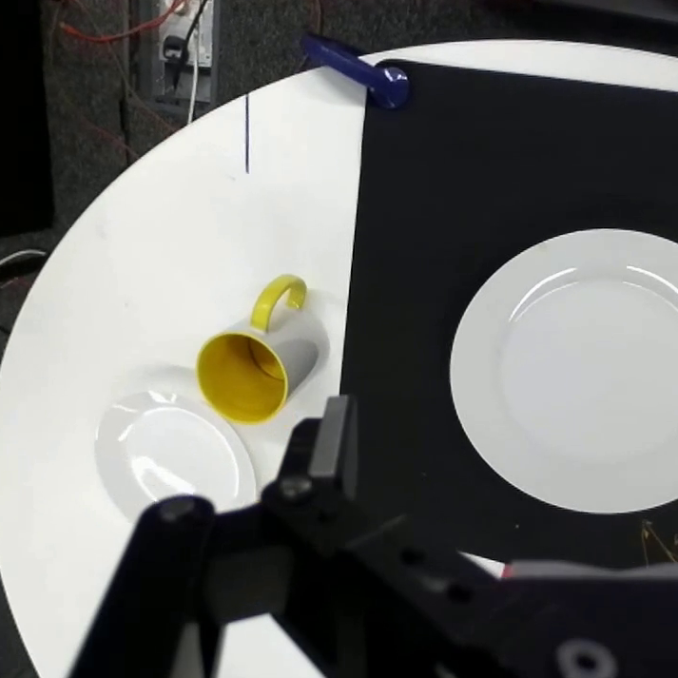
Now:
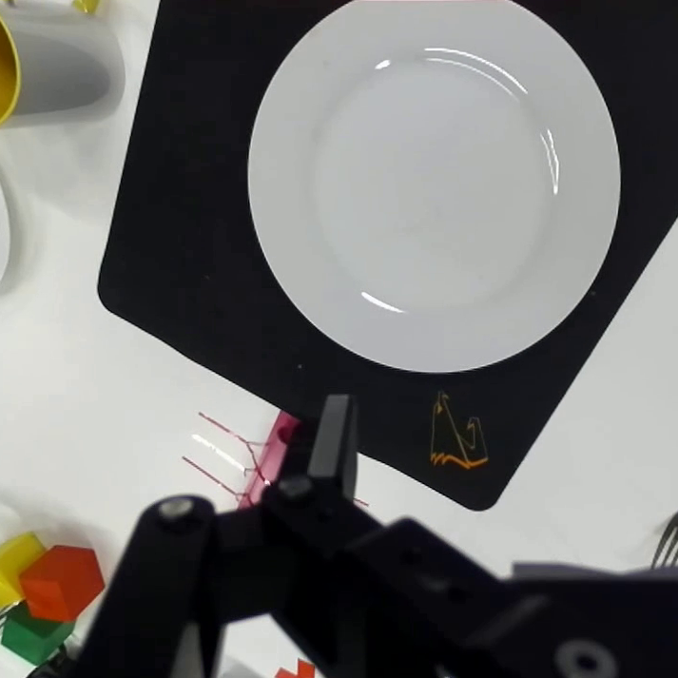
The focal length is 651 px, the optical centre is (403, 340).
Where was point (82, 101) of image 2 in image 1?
[307, 373]
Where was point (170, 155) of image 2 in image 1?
[376, 389]
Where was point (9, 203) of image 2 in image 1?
[245, 453]
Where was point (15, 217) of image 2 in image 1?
[251, 462]
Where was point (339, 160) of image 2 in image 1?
[521, 365]
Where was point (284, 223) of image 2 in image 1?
[488, 423]
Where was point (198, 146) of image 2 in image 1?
[398, 378]
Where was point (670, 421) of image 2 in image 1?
out of view
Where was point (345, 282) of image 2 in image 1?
[546, 455]
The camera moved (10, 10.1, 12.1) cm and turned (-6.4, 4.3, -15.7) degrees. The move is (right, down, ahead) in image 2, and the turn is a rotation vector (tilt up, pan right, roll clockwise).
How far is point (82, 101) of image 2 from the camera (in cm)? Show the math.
In image 1: (307, 373)
Lens distortion: small
With the camera's turn undone = (307, 373) rotated by (6.4, -4.3, 15.7) degrees = (261, 267)
Disparity in x = 261 - 82 = 179 px
Pixels from centre = 261 - 403 = -142 px
Depth = (focal length · move right - pixels from centre · move ahead) / disparity = (651 · 10 - (-142) · 12.1) / 179 = (6510 - (-1718.2)) / 179 = 8228.2 / 179 = 46.0 cm
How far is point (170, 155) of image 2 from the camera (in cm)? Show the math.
In image 1: (376, 389)
Lens distortion: small
With the camera's turn undone = (376, 389) rotated by (6.4, -4.3, 15.7) degrees = (325, 301)
Disparity in x = 325 - 170 = 155 px
Pixels from centre = 325 - 403 = -78 px
Depth = (focal length · move right - pixels from centre · move ahead) / disparity = (651 · 10 - (-78) · 12.1) / 155 = (6510 - (-943.8)) / 155 = 7453.8 / 155 = 48.1 cm
